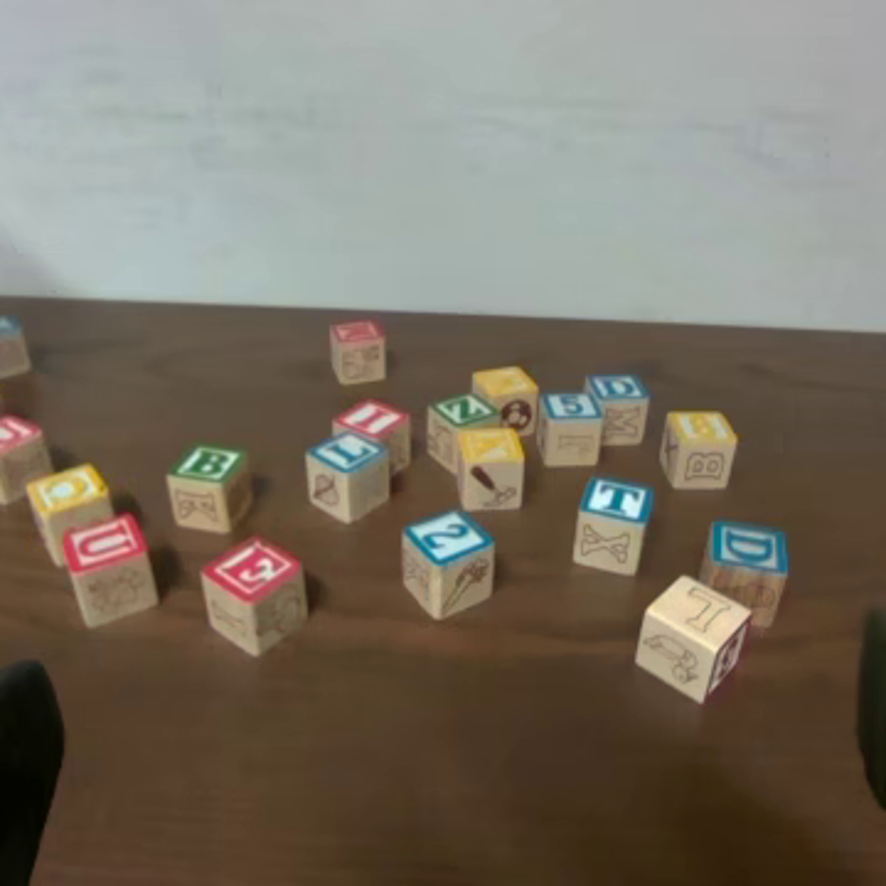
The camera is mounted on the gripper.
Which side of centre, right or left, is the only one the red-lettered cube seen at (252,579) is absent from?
Right.
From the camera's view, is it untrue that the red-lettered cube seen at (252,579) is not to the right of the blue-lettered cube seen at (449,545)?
No.
